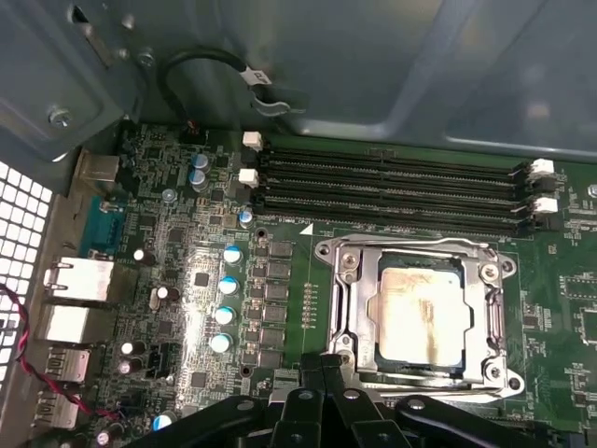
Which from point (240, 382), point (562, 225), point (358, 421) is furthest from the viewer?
point (562, 225)

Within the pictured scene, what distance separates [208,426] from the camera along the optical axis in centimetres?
9.4

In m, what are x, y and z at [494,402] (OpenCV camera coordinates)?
(0.093, 0.082, 0.171)

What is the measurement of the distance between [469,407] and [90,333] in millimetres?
171

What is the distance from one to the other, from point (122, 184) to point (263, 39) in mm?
94

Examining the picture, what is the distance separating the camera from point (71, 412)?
15.1 centimetres

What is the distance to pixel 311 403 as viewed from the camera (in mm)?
102

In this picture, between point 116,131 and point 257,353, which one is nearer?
point 257,353

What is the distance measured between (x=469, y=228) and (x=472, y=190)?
0.067ft

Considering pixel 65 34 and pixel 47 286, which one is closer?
pixel 65 34

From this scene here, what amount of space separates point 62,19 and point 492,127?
0.184 meters

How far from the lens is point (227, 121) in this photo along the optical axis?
0.197 meters

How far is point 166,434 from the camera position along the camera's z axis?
89mm

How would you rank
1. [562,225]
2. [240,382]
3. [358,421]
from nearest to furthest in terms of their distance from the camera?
[358,421] < [240,382] < [562,225]

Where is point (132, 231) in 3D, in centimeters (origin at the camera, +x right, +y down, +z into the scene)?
(-8.2, 0.1, 18.6)

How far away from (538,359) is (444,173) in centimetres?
10.2

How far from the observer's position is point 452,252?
185 mm

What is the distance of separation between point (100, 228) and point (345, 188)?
12.3cm

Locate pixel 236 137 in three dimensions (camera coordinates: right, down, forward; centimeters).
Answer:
(-3.3, -4.9, 20.1)

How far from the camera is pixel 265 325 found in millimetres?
176

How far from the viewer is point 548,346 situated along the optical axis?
179 mm

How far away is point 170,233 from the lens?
186 millimetres

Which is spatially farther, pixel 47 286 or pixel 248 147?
pixel 248 147
